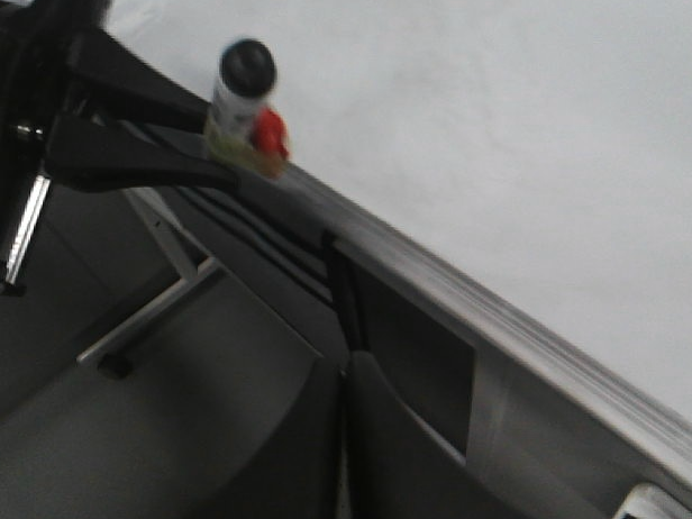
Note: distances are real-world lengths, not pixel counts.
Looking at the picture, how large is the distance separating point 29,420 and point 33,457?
0.271 ft

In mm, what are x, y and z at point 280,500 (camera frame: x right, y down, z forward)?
(-8, 28, 66)

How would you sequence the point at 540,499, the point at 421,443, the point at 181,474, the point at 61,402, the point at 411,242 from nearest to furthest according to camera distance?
the point at 421,443 < the point at 411,242 < the point at 540,499 < the point at 181,474 < the point at 61,402

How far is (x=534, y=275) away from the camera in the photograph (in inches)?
8.93

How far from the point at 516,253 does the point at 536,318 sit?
0.091 feet

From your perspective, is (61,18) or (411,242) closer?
(61,18)

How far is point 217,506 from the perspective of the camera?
2.56 inches

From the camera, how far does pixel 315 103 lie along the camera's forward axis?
0.958 ft

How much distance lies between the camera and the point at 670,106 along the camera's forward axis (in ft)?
0.63

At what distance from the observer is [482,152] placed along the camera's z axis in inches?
9.34

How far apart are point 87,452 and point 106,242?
1.486 ft

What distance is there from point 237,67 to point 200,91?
0.21 m

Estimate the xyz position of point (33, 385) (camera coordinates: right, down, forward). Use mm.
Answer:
(-689, 278, 1228)

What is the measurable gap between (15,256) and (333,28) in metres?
0.18

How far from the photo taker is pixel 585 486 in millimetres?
380

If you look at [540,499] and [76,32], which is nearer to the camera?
[76,32]

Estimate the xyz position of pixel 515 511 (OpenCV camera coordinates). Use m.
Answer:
(0.019, 0.029, 0.064)

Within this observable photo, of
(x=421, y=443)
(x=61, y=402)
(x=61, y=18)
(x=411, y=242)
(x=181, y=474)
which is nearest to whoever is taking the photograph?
(x=421, y=443)

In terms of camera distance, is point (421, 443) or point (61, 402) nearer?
point (421, 443)

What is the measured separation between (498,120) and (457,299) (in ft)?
0.26

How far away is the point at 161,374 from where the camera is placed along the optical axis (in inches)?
49.23

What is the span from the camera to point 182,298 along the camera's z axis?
4.312 feet

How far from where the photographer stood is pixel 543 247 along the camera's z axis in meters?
0.22
